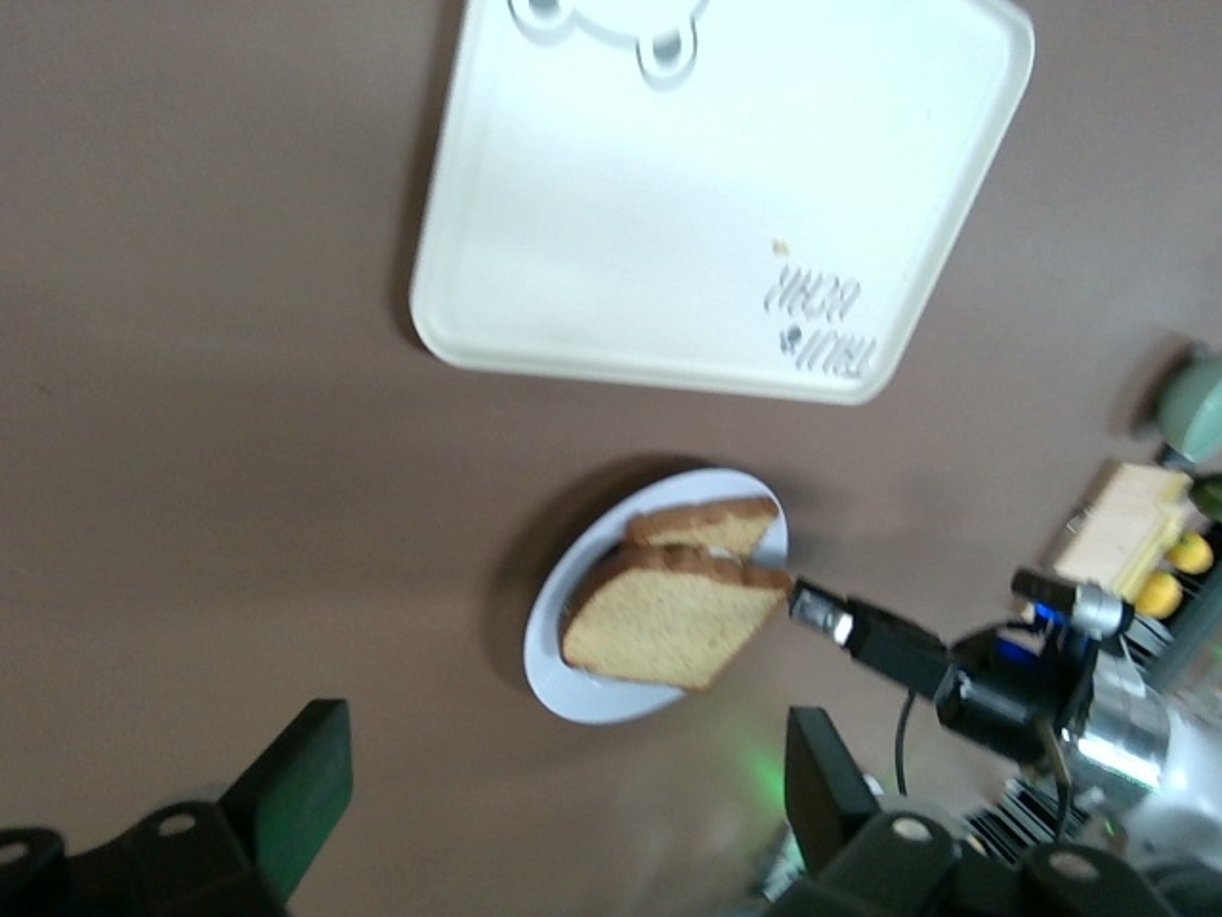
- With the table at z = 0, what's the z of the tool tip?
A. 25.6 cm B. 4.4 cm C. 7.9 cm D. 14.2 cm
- A. 25.6 cm
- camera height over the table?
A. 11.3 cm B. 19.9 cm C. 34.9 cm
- C. 34.9 cm
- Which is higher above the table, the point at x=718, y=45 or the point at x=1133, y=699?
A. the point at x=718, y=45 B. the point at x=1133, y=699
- B. the point at x=1133, y=699
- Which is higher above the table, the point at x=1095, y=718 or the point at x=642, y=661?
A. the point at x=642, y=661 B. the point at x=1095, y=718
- B. the point at x=1095, y=718
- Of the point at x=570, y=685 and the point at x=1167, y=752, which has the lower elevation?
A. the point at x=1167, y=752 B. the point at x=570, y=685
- B. the point at x=570, y=685
